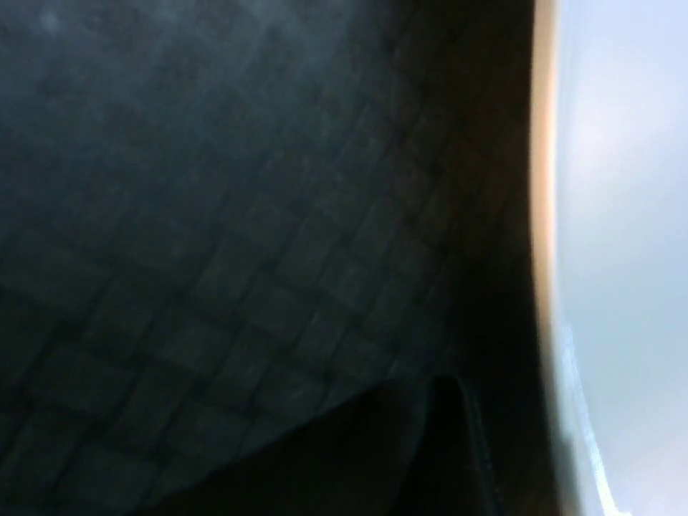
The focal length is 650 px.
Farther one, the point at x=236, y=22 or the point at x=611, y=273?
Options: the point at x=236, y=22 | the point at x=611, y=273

the point at x=611, y=273

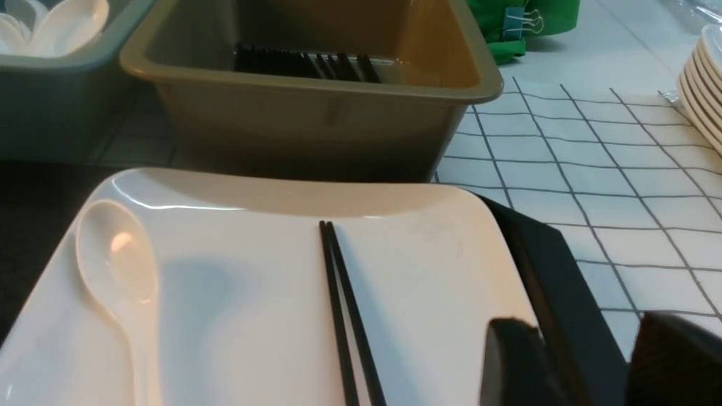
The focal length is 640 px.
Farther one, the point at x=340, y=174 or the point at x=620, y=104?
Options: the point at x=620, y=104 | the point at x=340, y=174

the point at x=620, y=104

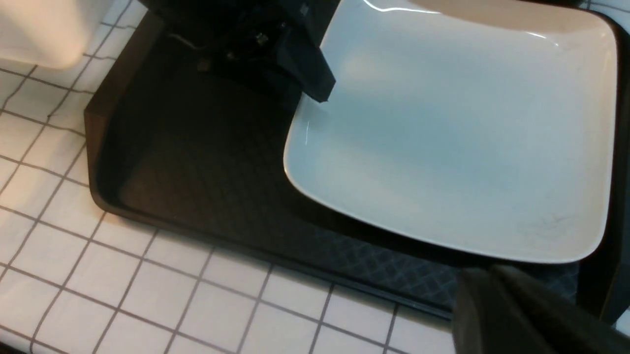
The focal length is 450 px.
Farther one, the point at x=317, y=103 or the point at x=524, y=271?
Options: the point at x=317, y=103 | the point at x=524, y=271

the point at x=317, y=103

